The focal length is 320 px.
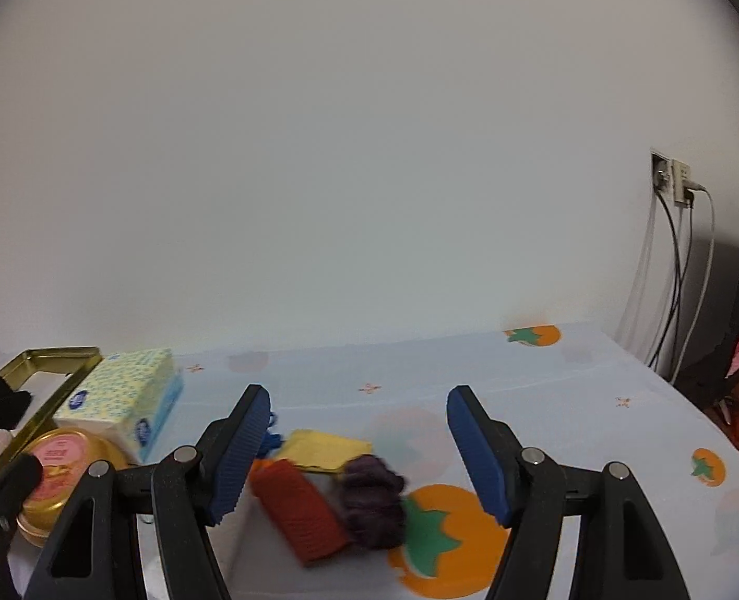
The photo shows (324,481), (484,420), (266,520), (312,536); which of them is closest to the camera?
(484,420)

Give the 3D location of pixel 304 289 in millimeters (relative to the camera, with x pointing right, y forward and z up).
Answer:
(-75, 362, 12)

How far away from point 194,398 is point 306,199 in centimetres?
23.8

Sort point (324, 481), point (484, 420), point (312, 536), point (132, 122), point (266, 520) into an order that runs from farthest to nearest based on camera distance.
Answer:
point (132, 122) → point (324, 481) → point (266, 520) → point (312, 536) → point (484, 420)

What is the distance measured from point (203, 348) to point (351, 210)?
25.6cm

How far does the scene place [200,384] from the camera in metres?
0.30

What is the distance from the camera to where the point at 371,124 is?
300 mm

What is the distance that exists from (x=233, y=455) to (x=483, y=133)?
0.37 metres

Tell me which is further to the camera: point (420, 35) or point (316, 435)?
point (420, 35)

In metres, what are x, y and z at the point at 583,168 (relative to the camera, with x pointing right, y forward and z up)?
(0.288, 0.334, 0.176)

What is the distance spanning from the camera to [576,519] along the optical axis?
139 millimetres

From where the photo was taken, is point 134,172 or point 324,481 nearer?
point 324,481

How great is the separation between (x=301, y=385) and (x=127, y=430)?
17.4cm

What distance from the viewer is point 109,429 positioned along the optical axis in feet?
0.56

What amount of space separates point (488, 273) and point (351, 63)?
11.48 inches

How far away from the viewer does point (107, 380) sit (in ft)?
0.71

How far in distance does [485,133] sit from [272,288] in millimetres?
304

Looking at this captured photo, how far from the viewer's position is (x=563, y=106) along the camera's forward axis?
301 mm

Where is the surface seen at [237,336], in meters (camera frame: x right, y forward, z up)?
(-0.164, 0.375, -0.046)

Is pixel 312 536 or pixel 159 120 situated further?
pixel 159 120

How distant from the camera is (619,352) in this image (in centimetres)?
31.6

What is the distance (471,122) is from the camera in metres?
0.31

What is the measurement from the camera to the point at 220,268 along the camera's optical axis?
1.121 ft
